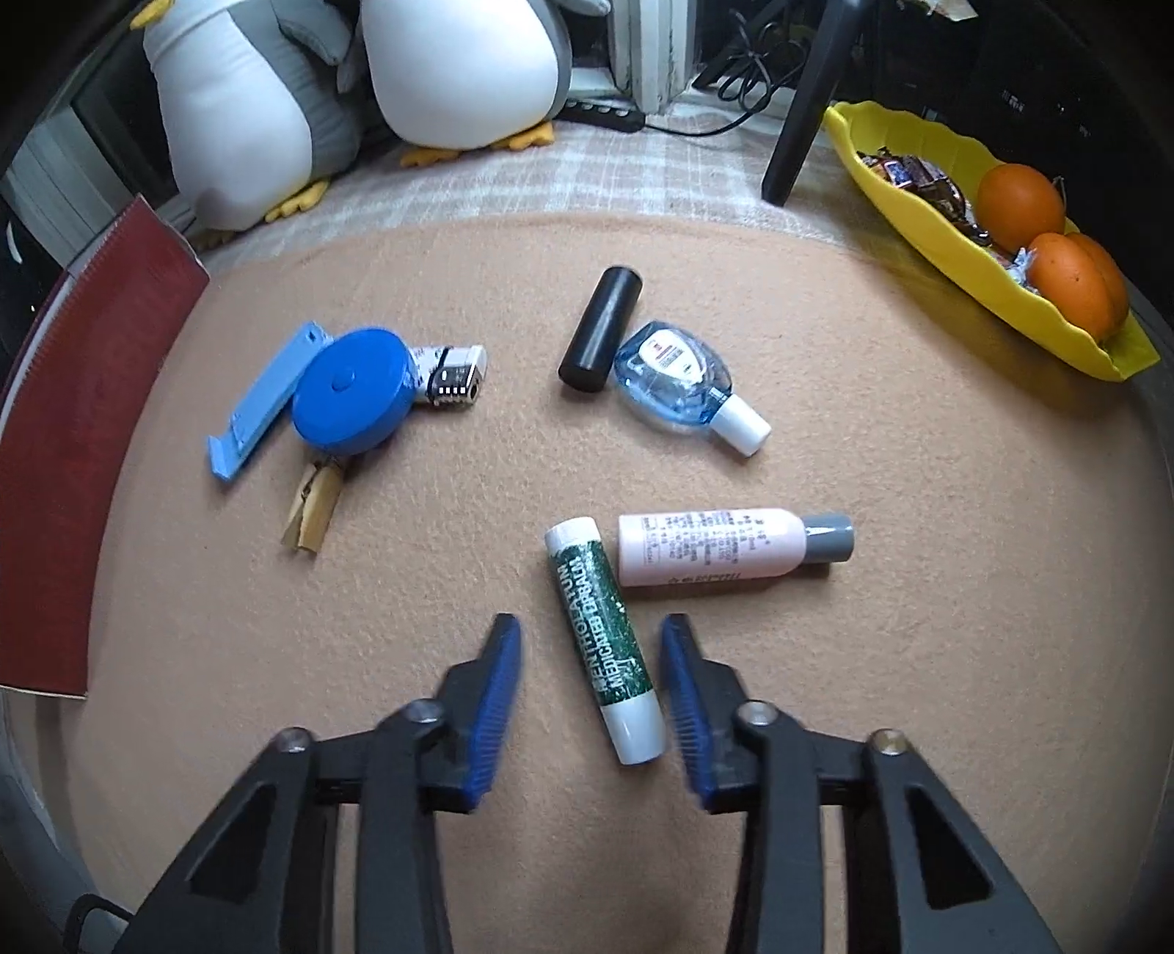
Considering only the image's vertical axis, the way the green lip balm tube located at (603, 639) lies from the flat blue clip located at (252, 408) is down.
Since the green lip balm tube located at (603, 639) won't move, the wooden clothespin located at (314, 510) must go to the right in the image to meet it.
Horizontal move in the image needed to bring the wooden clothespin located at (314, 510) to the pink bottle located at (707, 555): right.
